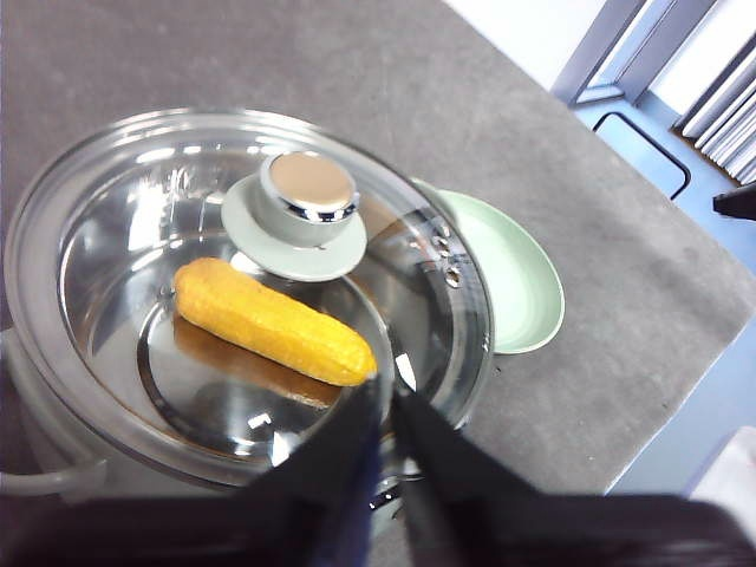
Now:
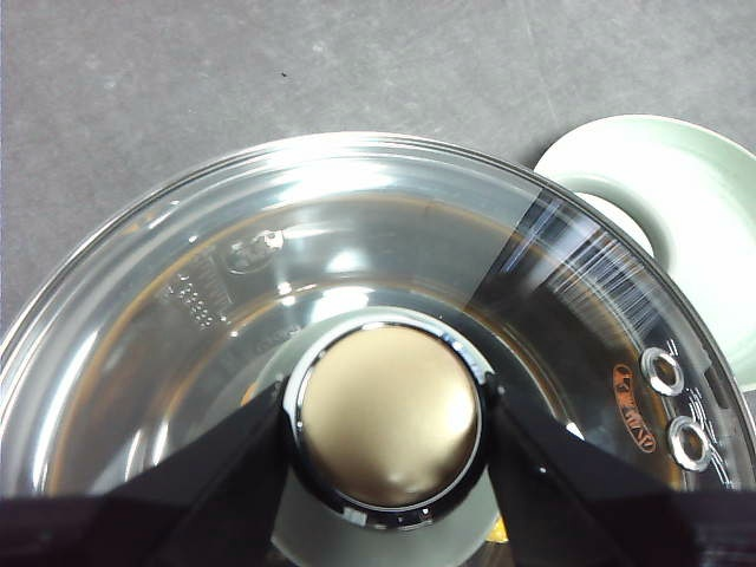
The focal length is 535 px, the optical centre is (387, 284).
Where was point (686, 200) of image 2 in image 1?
[482, 251]
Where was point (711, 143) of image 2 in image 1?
[499, 220]
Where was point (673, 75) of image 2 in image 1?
[480, 181]
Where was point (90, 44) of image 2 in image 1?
[54, 57]
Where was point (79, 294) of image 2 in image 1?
[99, 152]
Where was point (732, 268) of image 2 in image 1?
[508, 294]
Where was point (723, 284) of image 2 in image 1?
[501, 302]
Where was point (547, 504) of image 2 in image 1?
on the gripper
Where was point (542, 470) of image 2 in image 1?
on the gripper
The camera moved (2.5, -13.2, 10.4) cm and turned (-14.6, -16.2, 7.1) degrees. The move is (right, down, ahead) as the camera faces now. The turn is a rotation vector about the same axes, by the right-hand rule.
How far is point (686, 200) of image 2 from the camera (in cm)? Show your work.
In image 1: (482, 251)
Lens distortion: small
Corrected for the turn = (482, 251) rotated by (14.6, 16.2, -7.1) degrees = (647, 73)
Disparity in y = 73 - 200 = -127 px
Pixels from centre = 73 - 284 = -211 px
Depth = (focal length * move down - pixels from centre * move ahead) / disparity = (535 * (-13.2) - (-211) * 10.4) / (-127) = (-7062 - (-2194.4)) / (-127) = -4867.6 / (-127) = 38.3 cm
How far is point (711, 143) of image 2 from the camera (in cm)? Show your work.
In image 1: (499, 220)
Lens distortion: small
Corrected for the turn = (499, 220) rotated by (14.6, 16.2, -7.1) degrees = (668, 30)
Disparity in y = 30 - 143 = -113 px
Pixels from centre = 30 - 284 = -254 px
Depth = (focal length * move down - pixels from centre * move ahead) / disparity = (535 * (-13.2) - (-254) * 10.4) / (-113) = (-7062 - (-2641.6)) / (-113) = -4420.4 / (-113) = 39.1 cm
